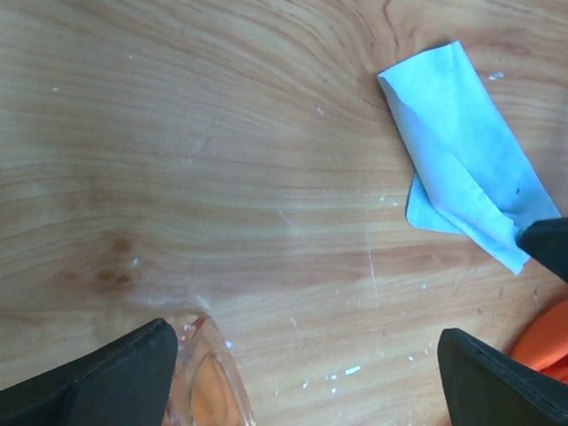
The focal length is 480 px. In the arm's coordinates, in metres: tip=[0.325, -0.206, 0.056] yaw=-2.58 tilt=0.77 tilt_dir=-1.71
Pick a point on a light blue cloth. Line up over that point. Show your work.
Light blue cloth: pixel (480, 196)
Going straight down, the gripper lands at: (241, 288)
Error right in the picture ≈ 0.121 m
Error up in the picture ≈ 0.029 m
Picture right, in the arm's axes = (cos(yaw), sin(yaw)) = (cos(-2.58), sin(-2.58)) = (-0.846, -0.533)
Picture up, in the arm's axes = (-sin(yaw), cos(yaw)) = (0.533, -0.846)
Move = error right · picture right + error up · picture up = 0.121 · (-0.846, -0.533) + 0.029 · (0.533, -0.846) = (-0.087, -0.089) m
New position = tip + move = (0.325, -0.206) + (-0.087, -0.089) = (0.238, -0.295) m
Length of the move = √((-0.087)² + (-0.089)²) = 0.124 m
Lined up before moving (within 0.02 m)? 0.124 ≥ 0.02, so no
